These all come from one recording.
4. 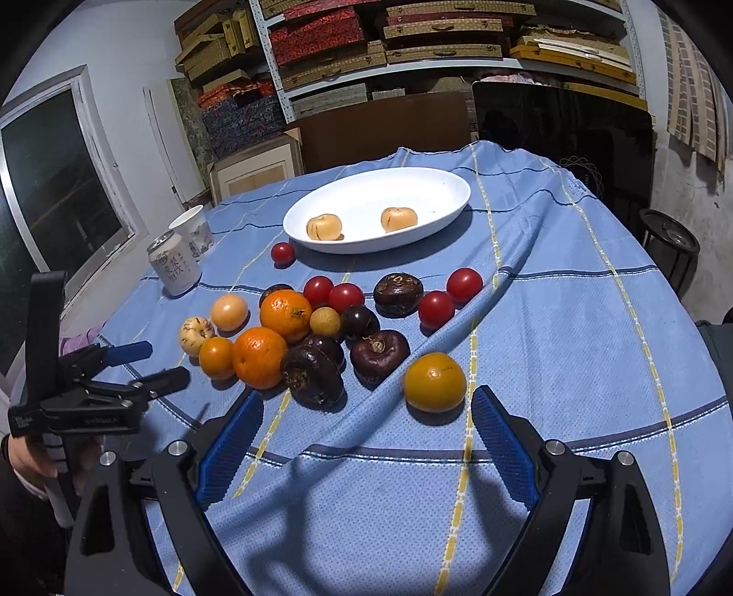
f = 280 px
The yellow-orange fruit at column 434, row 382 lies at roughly 6.0 inches from the camera.
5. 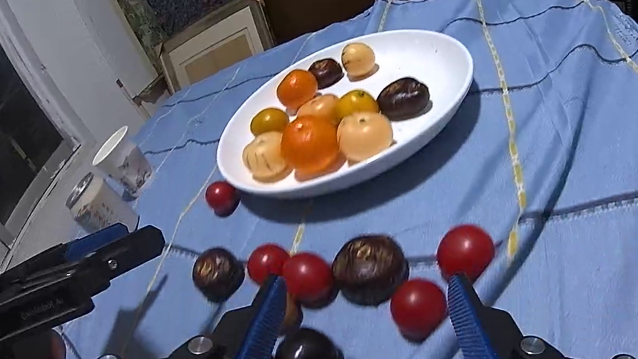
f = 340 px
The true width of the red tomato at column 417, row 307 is 1.1 inches.
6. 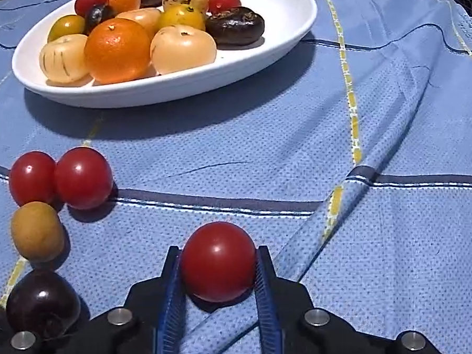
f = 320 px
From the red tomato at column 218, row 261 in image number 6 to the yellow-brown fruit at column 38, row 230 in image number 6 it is 3.2 inches.
